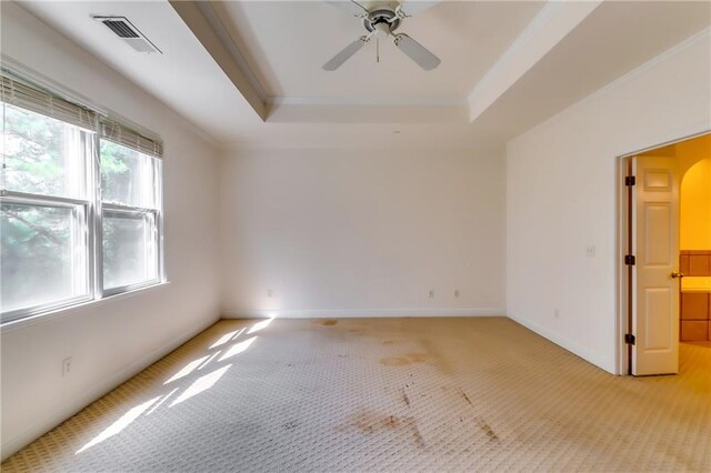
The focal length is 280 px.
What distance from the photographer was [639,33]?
1.84 meters

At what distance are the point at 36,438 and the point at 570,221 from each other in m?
4.73

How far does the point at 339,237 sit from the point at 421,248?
1278 millimetres

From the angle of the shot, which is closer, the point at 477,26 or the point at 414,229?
the point at 477,26

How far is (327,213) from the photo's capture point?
168 inches

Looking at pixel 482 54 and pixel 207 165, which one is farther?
pixel 207 165

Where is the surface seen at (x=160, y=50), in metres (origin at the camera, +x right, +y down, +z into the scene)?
(-1.37, -1.31, 1.97)

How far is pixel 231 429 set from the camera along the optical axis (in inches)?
72.9

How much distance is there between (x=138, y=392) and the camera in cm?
227

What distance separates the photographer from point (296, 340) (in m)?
3.39

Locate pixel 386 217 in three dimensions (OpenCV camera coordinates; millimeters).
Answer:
(471, -299, 4297)

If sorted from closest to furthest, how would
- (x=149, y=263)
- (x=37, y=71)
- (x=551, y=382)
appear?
(x=37, y=71), (x=551, y=382), (x=149, y=263)

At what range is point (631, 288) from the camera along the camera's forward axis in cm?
252

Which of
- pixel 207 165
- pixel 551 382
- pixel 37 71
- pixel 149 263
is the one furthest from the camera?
pixel 207 165

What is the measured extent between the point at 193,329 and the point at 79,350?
1562mm

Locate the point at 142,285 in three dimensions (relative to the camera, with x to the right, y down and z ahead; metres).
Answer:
(-2.06, 0.48, 2.70)

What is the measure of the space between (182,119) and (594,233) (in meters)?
4.54

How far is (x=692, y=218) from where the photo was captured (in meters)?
3.52

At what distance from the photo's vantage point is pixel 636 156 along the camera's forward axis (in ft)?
8.09

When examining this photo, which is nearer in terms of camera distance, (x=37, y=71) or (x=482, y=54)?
(x=37, y=71)

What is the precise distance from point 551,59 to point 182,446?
3652mm

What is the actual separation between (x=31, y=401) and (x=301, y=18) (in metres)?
3.06

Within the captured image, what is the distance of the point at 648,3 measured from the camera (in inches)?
62.9
